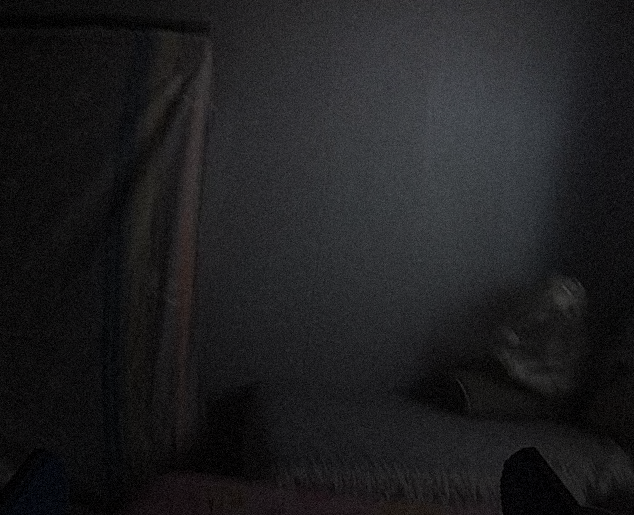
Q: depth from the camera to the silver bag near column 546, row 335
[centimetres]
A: ~204 cm
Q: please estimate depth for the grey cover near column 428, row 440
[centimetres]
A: ~153 cm
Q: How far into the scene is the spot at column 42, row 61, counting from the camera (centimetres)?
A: ~146 cm
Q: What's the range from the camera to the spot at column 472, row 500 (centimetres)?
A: ~119 cm
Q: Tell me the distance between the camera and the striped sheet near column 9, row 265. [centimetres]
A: ~143 cm
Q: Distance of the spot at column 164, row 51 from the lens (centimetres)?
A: ~154 cm
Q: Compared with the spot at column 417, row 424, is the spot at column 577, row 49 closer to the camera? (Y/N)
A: N
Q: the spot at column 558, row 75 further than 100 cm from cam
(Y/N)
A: Y
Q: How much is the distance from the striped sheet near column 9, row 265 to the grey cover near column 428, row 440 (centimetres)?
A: ~138 cm
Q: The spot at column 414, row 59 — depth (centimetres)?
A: ~223 cm
